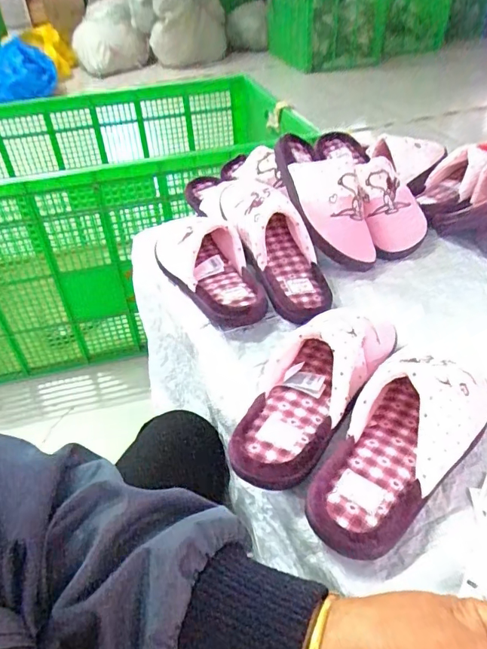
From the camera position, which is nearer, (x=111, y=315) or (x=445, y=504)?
(x=445, y=504)

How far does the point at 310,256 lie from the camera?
63.6 cm

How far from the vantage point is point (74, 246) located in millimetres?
1094

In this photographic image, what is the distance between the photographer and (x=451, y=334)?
1.758ft

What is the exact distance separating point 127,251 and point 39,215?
22.4 cm

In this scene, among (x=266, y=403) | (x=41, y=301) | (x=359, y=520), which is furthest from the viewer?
(x=41, y=301)

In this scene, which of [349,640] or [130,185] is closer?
[349,640]

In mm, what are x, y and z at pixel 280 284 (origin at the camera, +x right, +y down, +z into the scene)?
(46, -49, 595)

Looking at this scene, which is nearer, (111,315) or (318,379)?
(318,379)

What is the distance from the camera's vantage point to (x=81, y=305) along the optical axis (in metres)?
1.177

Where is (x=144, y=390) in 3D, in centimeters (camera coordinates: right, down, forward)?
(-25.5, 16.9, 123.4)

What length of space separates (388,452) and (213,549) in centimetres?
19.3

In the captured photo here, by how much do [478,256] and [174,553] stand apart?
60.2 centimetres

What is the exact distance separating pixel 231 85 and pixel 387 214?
3.363ft

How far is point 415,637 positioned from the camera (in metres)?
0.216

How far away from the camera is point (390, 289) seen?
2.033ft

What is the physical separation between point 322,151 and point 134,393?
770mm

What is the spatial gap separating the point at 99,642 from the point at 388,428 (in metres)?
0.276

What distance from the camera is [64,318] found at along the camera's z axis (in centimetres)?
118.4

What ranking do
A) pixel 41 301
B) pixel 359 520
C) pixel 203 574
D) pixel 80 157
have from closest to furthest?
pixel 203 574
pixel 359 520
pixel 41 301
pixel 80 157

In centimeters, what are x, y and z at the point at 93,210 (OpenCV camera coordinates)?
(-32.9, -25.0, 105.1)

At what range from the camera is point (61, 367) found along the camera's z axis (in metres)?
1.282

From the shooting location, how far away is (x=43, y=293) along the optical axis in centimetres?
112.4
